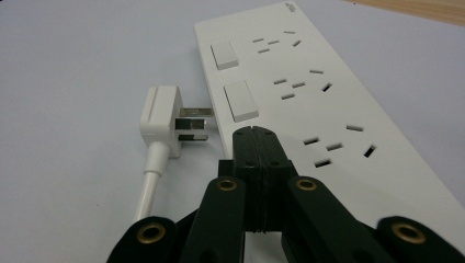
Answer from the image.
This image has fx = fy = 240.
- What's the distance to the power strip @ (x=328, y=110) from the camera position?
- 12.8 centimetres
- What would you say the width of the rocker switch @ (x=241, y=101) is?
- 1.3 centimetres
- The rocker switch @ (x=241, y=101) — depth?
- 13.6 centimetres
